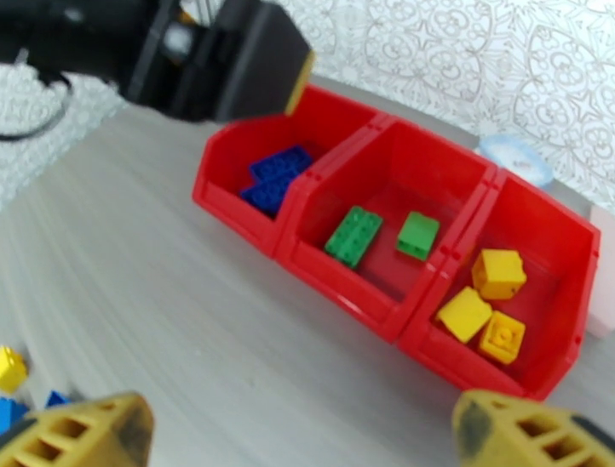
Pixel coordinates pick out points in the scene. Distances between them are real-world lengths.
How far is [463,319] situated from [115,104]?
0.701 m

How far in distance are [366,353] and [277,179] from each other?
0.195 meters

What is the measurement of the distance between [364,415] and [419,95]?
0.449 m

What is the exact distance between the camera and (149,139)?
47.9 centimetres

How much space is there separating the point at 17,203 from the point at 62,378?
0.348 metres

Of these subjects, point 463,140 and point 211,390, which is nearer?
point 211,390

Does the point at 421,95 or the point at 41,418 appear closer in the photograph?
the point at 41,418

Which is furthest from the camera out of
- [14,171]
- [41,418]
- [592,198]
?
[14,171]

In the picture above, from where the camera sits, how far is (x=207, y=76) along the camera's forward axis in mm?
134

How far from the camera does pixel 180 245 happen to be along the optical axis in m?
0.350

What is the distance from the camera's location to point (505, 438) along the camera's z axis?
0.061 m

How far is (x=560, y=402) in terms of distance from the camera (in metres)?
0.217

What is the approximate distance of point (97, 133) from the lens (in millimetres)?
513

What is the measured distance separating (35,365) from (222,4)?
36.8cm

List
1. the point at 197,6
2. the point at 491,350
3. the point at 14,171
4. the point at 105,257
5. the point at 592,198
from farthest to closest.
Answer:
the point at 197,6 > the point at 14,171 > the point at 592,198 > the point at 105,257 > the point at 491,350

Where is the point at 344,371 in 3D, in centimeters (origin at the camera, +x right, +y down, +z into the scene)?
(2.9, 10.7, 26.2)

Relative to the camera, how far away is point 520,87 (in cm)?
37.0

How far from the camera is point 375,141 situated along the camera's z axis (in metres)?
0.316

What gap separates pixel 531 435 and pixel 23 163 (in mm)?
750

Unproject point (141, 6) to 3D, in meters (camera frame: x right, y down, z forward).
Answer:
(-0.075, -0.103, 0.121)

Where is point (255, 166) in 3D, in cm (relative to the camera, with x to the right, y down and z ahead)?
(-5.6, -7.3, 38.2)

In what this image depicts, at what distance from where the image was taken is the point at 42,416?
0.061 m

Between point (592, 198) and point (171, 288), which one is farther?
point (592, 198)
